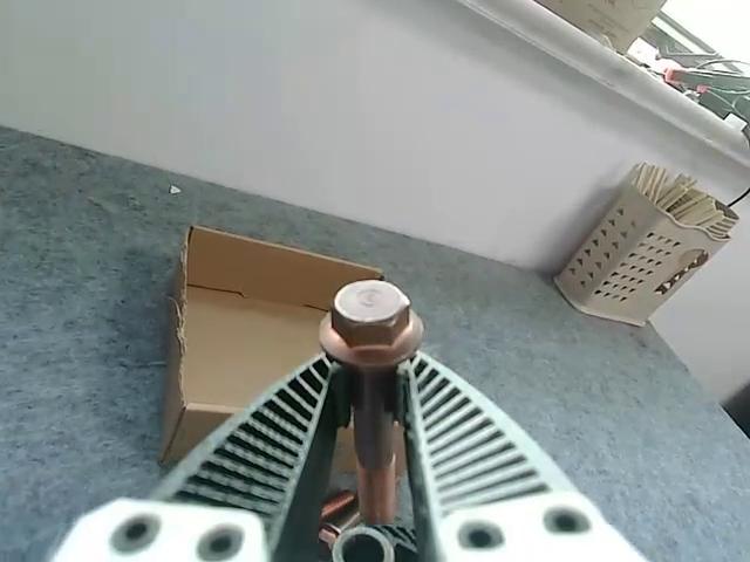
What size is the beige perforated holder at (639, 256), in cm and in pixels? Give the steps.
True size ≈ 15.6 cm
Opposite edges: (597, 315), (673, 219)
Size in pixels = √((673 - 597)² + (315 - 219)²) = 122 px
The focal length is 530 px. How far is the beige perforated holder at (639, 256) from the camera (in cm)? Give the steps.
Depth = focal length × true size / size in pixels = 530 × 15.6 / 122 = 67.8 cm
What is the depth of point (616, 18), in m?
0.518
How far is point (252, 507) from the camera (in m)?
0.086
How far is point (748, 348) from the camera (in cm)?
101.0
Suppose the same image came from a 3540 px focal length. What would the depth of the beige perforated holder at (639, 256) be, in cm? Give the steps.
Depth = focal length × true size / size in pixels = 3540 × 15.6 / 122 = 452.7 cm
